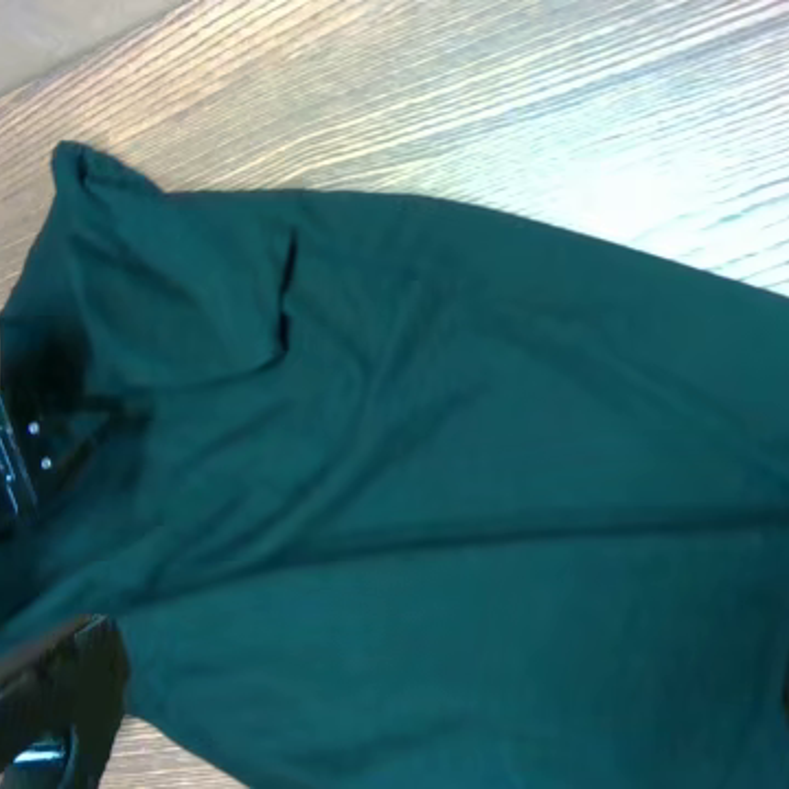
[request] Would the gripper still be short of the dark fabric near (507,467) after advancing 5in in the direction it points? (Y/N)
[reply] Y
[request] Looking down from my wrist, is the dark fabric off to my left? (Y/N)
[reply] N
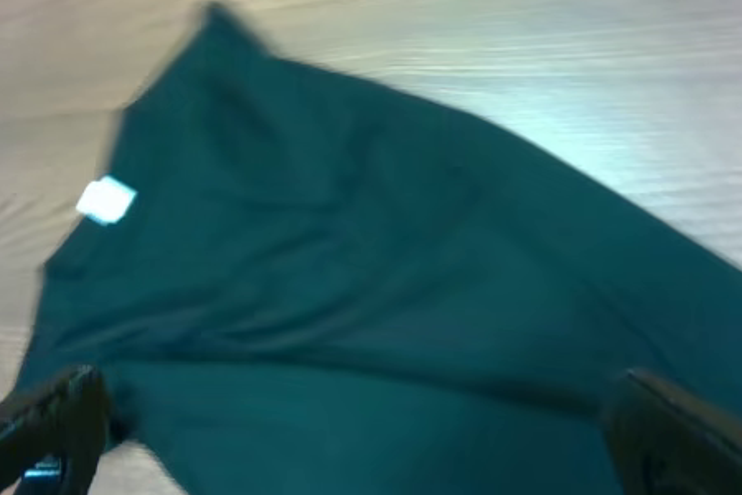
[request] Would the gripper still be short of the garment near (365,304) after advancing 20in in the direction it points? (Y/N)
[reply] N
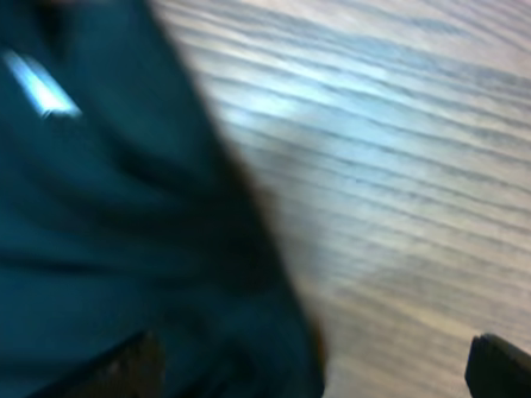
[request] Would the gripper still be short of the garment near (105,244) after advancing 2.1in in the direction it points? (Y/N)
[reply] Y
